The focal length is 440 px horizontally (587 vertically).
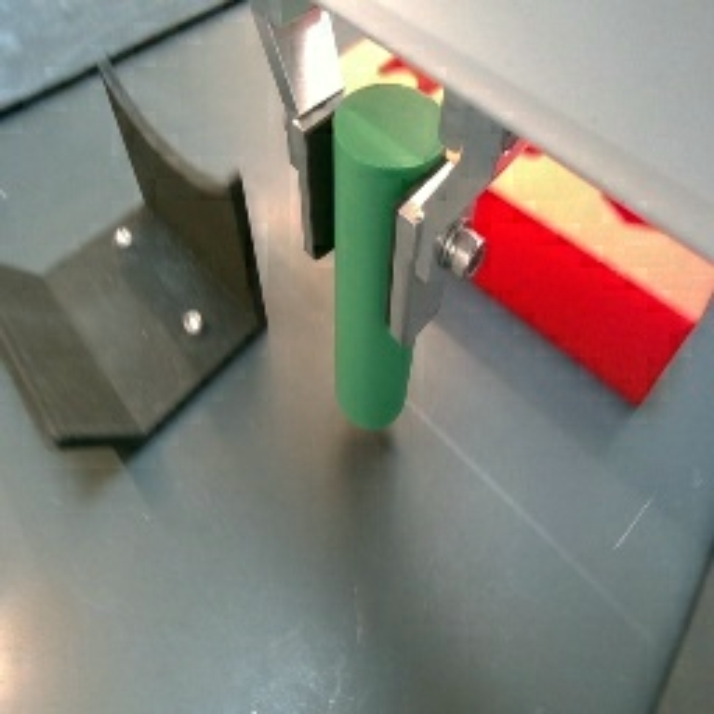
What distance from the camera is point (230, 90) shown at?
365 mm

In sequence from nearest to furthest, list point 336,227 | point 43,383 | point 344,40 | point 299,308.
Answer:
point 336,227 → point 43,383 → point 299,308 → point 344,40

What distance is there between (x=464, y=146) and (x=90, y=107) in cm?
37.0

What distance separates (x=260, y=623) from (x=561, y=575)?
12.4 cm

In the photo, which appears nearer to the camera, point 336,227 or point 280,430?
point 336,227

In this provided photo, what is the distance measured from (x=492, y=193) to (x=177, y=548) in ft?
0.64

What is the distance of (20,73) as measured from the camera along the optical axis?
35.5 cm

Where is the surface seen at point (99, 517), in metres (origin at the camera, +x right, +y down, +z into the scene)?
(-0.112, 0.054, 0.194)

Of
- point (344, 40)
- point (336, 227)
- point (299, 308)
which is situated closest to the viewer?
point (336, 227)

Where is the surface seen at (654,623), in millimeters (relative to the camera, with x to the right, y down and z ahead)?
(120, 79, 170)

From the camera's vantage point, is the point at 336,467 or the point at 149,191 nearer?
the point at 336,467

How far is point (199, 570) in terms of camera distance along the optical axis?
18.2 centimetres

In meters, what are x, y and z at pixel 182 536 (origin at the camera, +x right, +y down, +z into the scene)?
(-0.073, 0.059, 0.189)

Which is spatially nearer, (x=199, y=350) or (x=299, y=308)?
(x=199, y=350)

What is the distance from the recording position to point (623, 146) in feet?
0.20

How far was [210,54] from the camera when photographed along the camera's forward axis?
0.40 meters

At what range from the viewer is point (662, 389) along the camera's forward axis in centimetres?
22.0

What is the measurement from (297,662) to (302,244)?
17.9 centimetres

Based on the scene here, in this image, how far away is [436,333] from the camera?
0.24 meters

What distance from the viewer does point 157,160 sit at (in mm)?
231

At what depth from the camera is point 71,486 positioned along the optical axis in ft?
0.66

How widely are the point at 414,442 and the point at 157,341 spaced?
5.51 inches

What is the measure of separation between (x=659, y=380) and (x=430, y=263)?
17.7 cm
